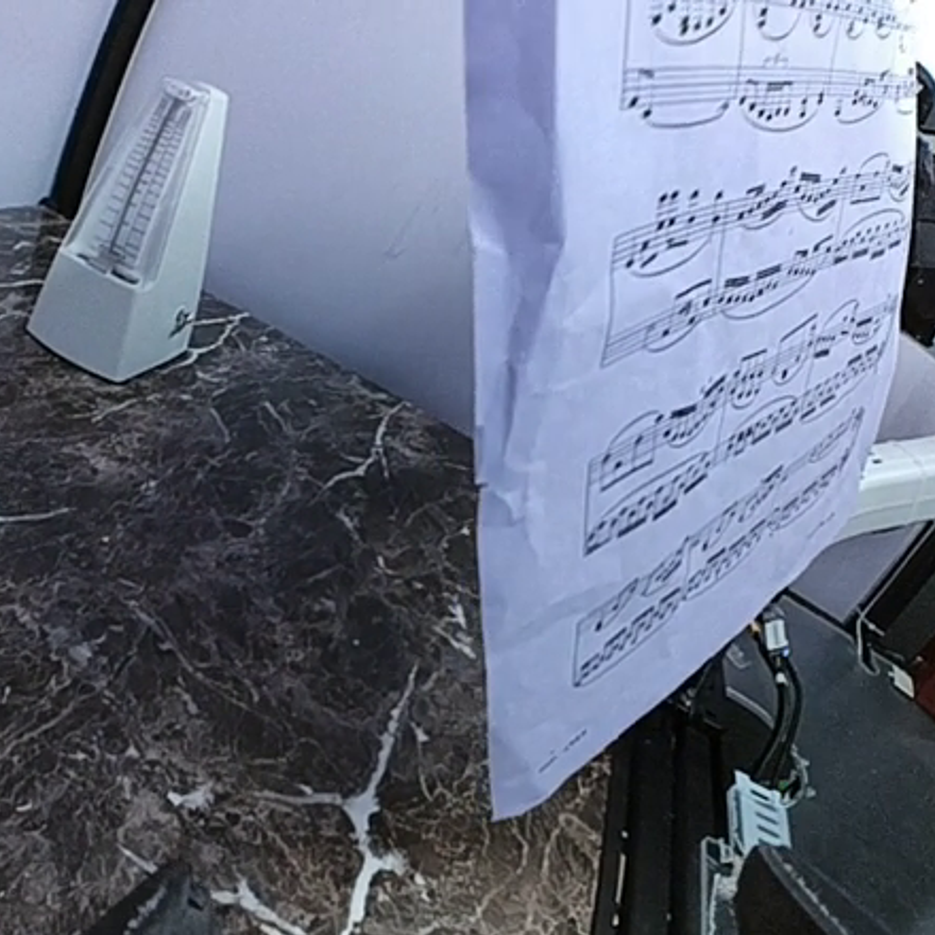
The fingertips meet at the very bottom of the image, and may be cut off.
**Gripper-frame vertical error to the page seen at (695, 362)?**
Up by 5.7 cm.

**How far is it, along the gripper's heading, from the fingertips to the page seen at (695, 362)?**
~8.3 cm.

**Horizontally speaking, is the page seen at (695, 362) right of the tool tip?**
Yes.

